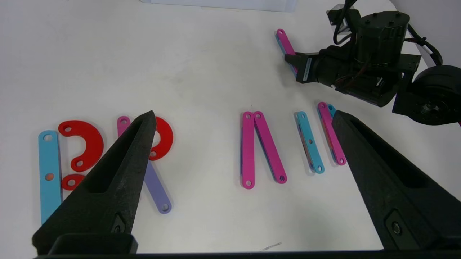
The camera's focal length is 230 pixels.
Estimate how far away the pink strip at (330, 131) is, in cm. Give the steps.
Physical span ≈ 12.8 cm
Edges: (320, 102), (342, 164)
Span in the image = √((342 - 320)² + (164 - 102)²) = 66 px
Distance = focal length · physical span / span in the image = 230 · 12.8 / 66 = 44.6 cm
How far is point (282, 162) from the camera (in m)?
0.40
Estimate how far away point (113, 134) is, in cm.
32.9
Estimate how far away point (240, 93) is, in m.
0.42
